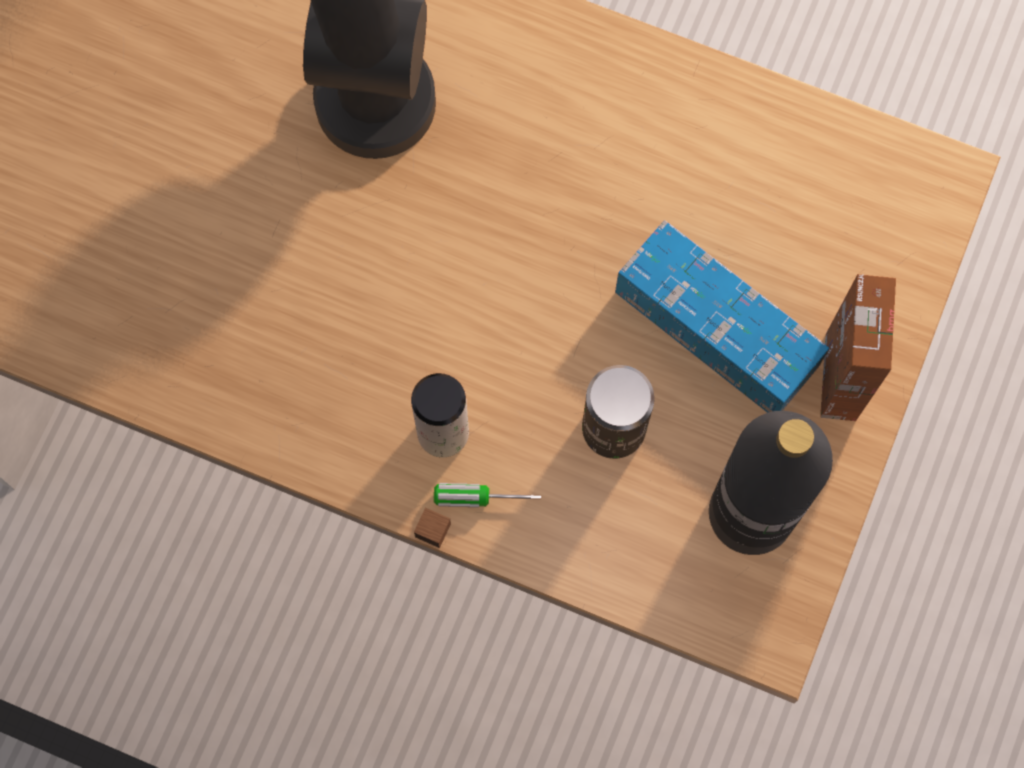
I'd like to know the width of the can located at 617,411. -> Best guess: 0.2 feet.
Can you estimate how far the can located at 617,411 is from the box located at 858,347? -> 0.8 feet or so.
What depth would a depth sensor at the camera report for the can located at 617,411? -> Its depth is about 6.0 feet.
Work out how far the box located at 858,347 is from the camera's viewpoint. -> 5.8 feet or so.
